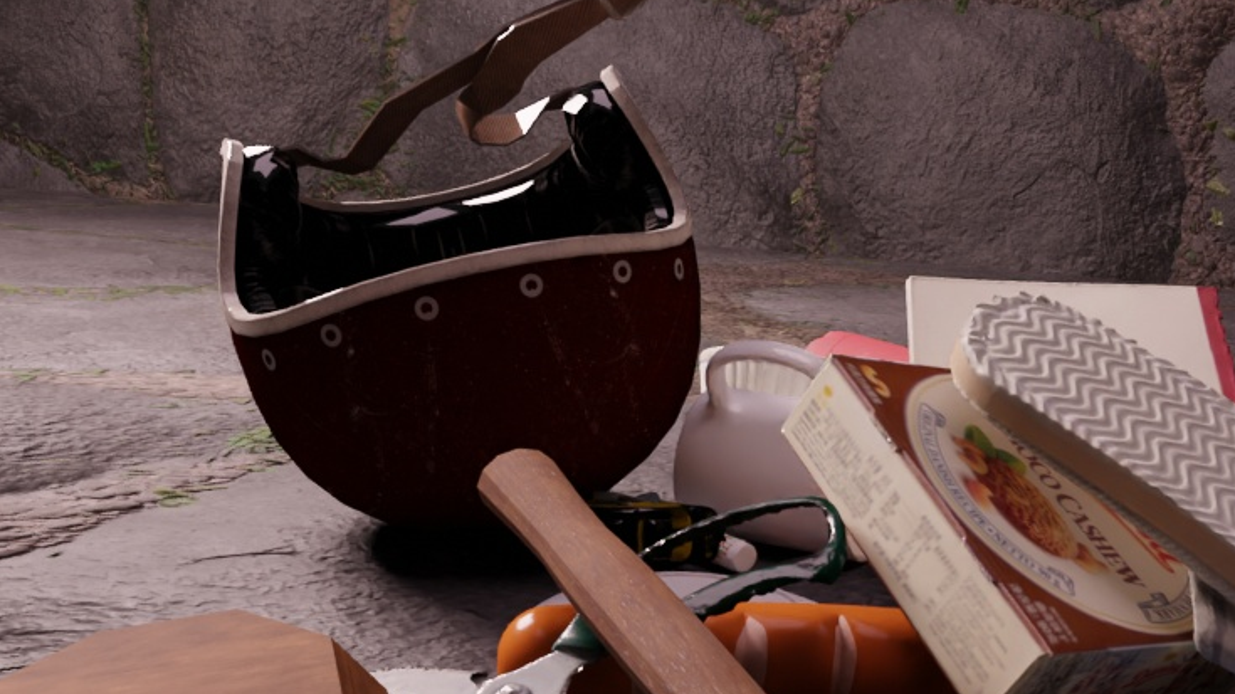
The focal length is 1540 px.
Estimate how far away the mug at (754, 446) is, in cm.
74.5
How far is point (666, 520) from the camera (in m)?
0.746
